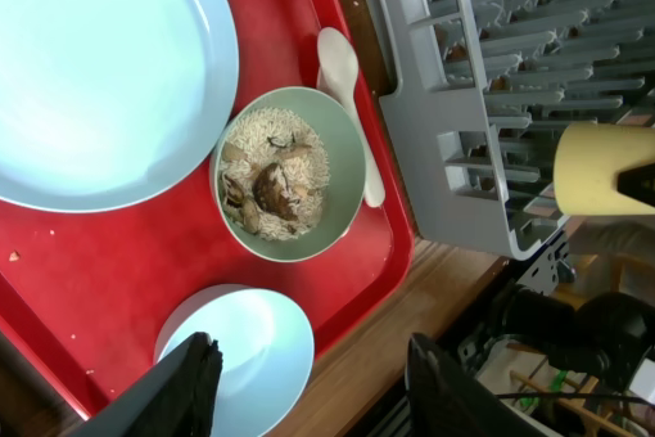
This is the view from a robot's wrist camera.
lateral correction for the red plastic serving tray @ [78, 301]	left
the pale green round bowl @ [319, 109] depth along approach from the gripper tips (mm)	233
axial distance tip to the red plastic serving tray (mm)	142
the pale green round bowl alignment move from the gripper axis (mm; positive means right and up)	[5, 2]
